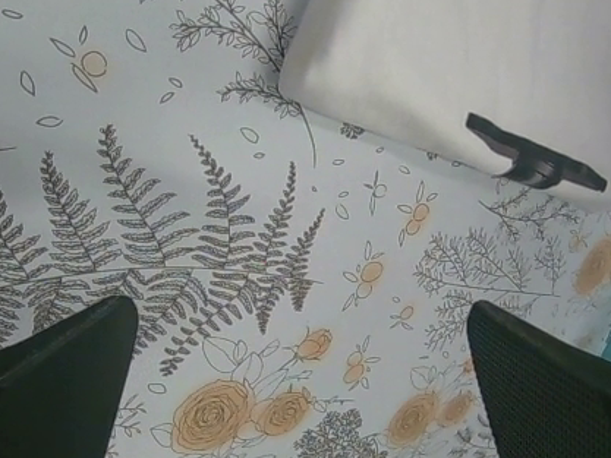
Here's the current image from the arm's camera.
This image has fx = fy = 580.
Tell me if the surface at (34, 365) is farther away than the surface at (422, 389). no
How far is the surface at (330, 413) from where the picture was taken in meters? approx. 0.301m
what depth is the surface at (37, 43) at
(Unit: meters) approx. 0.158m
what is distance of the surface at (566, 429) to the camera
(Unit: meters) approx. 0.093m
